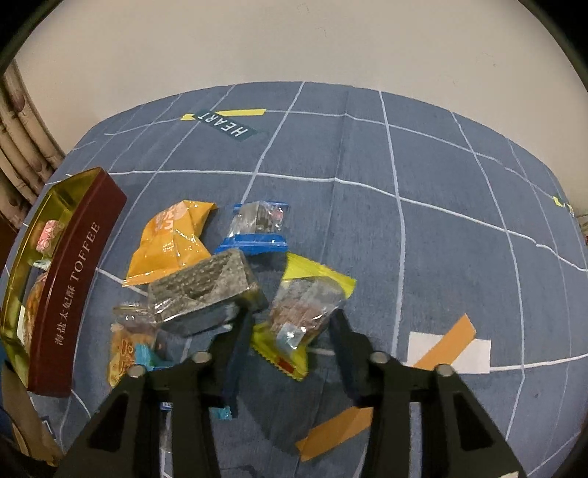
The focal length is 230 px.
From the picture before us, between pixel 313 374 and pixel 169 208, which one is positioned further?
pixel 169 208

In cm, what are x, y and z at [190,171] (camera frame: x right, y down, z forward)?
(-10.2, -8.5, 20.4)

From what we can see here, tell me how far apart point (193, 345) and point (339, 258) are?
110 mm

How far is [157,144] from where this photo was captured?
0.812 feet

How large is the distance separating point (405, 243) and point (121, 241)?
0.796 feet

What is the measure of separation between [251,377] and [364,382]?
0.234ft

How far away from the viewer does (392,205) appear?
0.534 ft

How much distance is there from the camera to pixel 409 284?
13.2 centimetres

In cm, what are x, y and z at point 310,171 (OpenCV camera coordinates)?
(1.8, -7.2, 18.6)

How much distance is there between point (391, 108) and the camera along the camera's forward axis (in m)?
0.244

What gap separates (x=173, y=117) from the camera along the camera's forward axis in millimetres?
285

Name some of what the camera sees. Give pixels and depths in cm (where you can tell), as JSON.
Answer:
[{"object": "blue-edged clear packet", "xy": [257, 228]}, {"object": "grey packet", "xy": [206, 291], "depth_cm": 10.5}, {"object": "yellow-green snack packet", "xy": [309, 305], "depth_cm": 10.5}, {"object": "orange bag", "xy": [169, 243], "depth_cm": 13.0}, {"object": "clear cracker bag", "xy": [129, 342]}]

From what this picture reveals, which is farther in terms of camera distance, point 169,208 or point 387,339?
point 169,208

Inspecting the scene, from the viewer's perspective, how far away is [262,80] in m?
0.309

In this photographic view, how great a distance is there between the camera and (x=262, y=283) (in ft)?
0.463

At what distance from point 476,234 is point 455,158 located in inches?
4.29

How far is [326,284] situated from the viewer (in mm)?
108

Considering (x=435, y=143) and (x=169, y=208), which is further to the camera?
(x=435, y=143)
